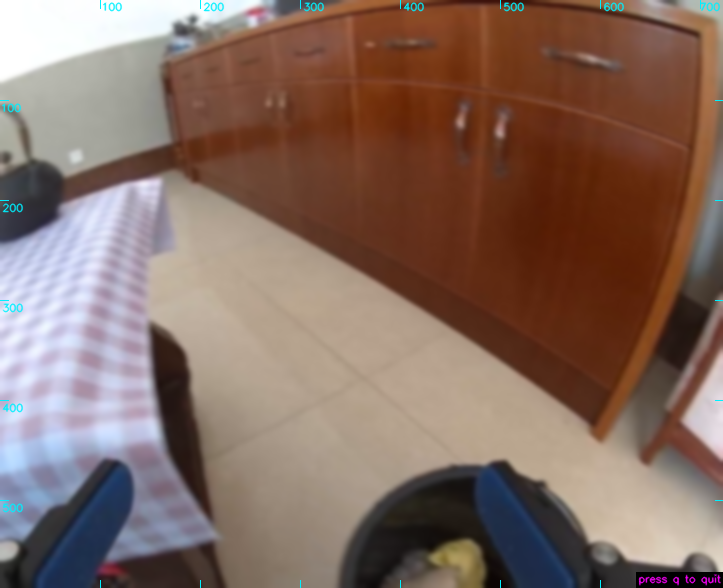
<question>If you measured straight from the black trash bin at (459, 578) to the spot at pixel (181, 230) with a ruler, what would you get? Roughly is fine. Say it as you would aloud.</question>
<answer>One hundred fifty-eight centimetres.</answer>
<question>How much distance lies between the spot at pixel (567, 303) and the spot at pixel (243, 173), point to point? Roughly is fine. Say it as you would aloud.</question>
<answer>One hundred thirty-six centimetres.</answer>
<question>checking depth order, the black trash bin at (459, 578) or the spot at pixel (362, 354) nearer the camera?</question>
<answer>The black trash bin at (459, 578).</answer>
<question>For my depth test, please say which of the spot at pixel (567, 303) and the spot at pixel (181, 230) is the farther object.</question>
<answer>The spot at pixel (181, 230).</answer>
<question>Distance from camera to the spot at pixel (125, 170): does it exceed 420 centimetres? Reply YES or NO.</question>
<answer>NO.</answer>
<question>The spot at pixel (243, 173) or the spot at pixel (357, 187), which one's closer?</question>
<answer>The spot at pixel (357, 187).</answer>
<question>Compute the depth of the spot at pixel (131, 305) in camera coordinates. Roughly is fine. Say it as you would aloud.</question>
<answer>Twenty-nine centimetres.</answer>
